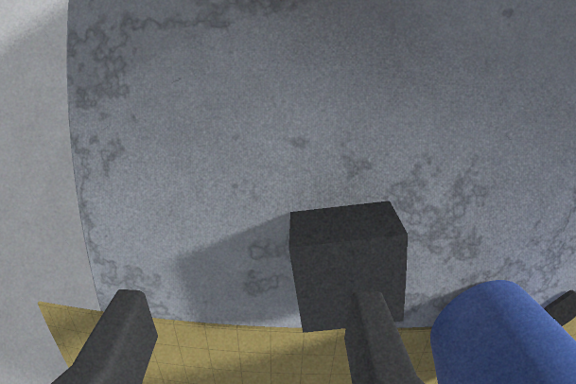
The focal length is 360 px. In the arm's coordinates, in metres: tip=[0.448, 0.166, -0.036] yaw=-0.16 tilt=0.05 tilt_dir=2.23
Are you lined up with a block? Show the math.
Block: pixel (346, 261)
Spot straight below the gripper: (264, 222)
Gap right in the picture ≈ 0.028 m
Gap up in the picture ≈ 0.000 m
Picture right, in the arm's axes = (cos(yaw), sin(yaw)) = (cos(-0.16), sin(-0.16)) = (0.987, -0.159)
Picture up, in the arm's axes = (-sin(yaw), cos(yaw)) = (0.159, 0.987)
Move = gap right × picture right + gap up × picture up = 0.028 × (0.987, -0.159) + 0.000 × (0.159, 0.987) = (0.028, -0.004) m
Goal = tip + move = (0.448, 0.166) + (0.028, -0.004) = (0.476, 0.162) m
Distance to move = √(0.028² + (-0.004)²) = 0.028 m
Lined up (within 0.02 m)? 0.028 ≥ 0.02, so no
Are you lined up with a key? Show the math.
Key: pixel (570, 301)
Spot straight below the gripper: (264, 222)
Gap right in the picture ≈ 0.163 m
Gap up in the picture ≈ -0.045 m
Picture right, in the arm's axes = (cos(yaw), sin(yaw)) = (cos(-0.16), sin(-0.16)) = (0.987, -0.159)
Picture up, in the arm's axes = (-sin(yaw), cos(yaw)) = (0.159, 0.987)
Move = gap right × picture right + gap up × picture up = 0.163 × (0.987, -0.159) + (-0.045) × (0.159, 0.987) = (0.154, -0.070) m
Goal = tip + move = (0.448, 0.166) + (0.154, -0.070) = (0.602, 0.096) m
Distance to move = √(0.154² + (-0.070)²) = 0.169 m
Lined up (within 0.02 m)? 0.169 ≥ 0.02, so no
